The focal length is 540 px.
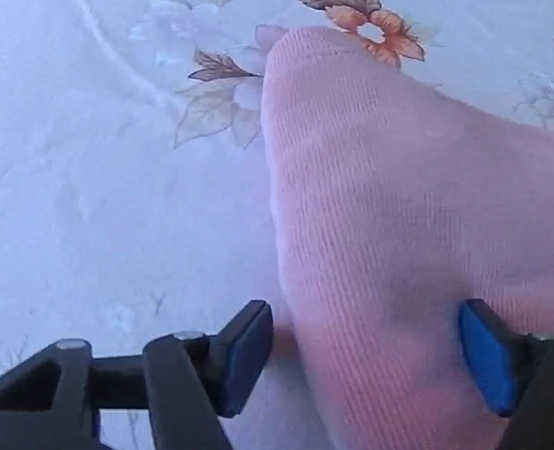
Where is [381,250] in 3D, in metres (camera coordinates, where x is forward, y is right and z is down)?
(0.141, 0.027, 0.007)

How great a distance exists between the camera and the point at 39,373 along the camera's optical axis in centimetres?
9.1

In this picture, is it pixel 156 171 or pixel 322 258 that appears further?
pixel 156 171

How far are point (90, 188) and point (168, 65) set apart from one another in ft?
0.238

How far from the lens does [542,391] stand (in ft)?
0.250

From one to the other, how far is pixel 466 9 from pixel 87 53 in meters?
0.238

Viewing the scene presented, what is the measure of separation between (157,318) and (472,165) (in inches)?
4.36

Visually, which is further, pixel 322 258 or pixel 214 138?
pixel 214 138

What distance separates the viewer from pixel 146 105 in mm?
205

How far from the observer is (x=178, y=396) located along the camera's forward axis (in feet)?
0.274

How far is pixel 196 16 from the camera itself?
0.246m

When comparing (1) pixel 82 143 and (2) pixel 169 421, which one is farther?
(1) pixel 82 143

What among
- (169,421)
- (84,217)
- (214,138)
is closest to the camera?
(169,421)

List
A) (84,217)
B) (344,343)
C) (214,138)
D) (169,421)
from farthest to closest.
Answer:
(214,138) > (84,217) > (344,343) > (169,421)

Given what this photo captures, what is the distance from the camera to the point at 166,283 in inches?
6.43

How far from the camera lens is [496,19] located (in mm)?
319

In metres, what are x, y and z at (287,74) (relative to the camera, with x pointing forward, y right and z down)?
(0.179, 0.003, -0.051)

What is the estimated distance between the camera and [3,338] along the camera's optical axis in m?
0.140

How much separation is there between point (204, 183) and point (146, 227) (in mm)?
28

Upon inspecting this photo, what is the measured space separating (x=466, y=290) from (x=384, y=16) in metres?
0.196

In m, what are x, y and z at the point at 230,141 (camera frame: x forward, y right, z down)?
(0.203, -0.018, -0.031)

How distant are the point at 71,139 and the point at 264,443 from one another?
4.85 inches

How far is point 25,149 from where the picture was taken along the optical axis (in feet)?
0.587
